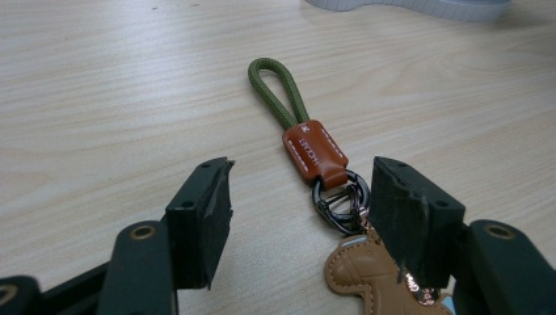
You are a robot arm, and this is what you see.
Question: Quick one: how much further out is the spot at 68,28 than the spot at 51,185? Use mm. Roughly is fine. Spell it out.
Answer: seventy-five millimetres

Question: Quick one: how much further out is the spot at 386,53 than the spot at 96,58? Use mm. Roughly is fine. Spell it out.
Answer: forty-five millimetres

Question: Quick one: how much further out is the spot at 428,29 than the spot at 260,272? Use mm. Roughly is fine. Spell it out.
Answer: one hundred fifty millimetres

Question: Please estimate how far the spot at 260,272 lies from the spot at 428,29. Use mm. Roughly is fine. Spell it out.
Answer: two hundred seventy-one millimetres

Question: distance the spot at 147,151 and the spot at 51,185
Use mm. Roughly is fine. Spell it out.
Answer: forty-four millimetres

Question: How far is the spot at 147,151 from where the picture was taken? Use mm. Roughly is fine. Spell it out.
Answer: one hundred forty-eight millimetres

